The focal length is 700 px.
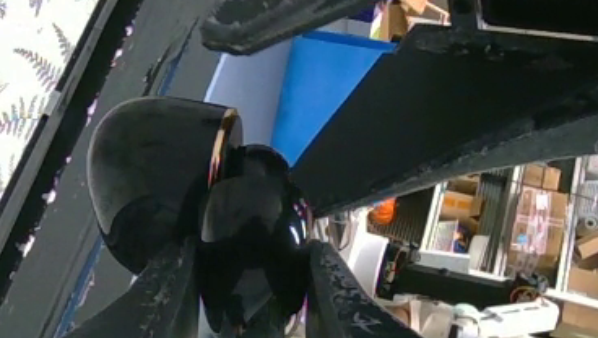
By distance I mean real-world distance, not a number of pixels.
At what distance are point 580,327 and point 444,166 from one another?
3.992 meters

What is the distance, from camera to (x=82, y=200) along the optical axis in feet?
1.184

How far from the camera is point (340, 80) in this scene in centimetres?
66.1

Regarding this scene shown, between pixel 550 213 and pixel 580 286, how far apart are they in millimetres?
429

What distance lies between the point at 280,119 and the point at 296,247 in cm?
55.5

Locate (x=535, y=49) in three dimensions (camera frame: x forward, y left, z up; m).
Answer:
(0.181, -0.060, 0.030)

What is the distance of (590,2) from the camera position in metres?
0.184

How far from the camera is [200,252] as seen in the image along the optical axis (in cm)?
12.8

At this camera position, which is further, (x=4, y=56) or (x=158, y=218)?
(x=4, y=56)

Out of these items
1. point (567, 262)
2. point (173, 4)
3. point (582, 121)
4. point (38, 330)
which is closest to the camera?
point (582, 121)

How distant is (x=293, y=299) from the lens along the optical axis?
5.14 inches

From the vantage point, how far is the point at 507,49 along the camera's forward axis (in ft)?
0.604

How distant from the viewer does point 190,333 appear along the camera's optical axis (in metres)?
0.120

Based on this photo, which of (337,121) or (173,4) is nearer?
(337,121)

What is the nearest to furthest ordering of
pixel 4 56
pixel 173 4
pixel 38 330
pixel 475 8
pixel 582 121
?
pixel 582 121, pixel 475 8, pixel 4 56, pixel 38 330, pixel 173 4

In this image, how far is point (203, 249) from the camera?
127mm

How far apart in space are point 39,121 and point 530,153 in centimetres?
22.7

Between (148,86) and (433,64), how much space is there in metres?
0.255

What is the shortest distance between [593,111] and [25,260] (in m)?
0.260

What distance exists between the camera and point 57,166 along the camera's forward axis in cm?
33.5

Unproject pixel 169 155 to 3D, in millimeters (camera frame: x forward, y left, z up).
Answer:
(134, 25, 3)

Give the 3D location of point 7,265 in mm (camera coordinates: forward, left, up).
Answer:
(314, 135, -45)
